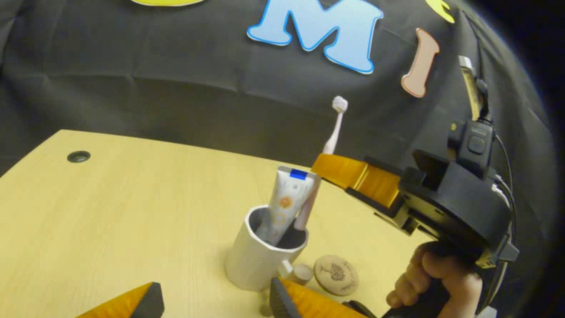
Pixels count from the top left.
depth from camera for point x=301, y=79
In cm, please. 66.0 centimetres
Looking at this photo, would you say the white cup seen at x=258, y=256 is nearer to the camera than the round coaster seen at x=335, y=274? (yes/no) yes
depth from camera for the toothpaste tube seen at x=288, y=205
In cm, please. 24.8 centimetres
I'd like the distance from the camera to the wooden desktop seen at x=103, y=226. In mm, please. 268 millimetres
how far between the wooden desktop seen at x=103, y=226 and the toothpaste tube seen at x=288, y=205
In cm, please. 29.7 centimetres
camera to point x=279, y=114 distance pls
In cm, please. 69.4 centimetres
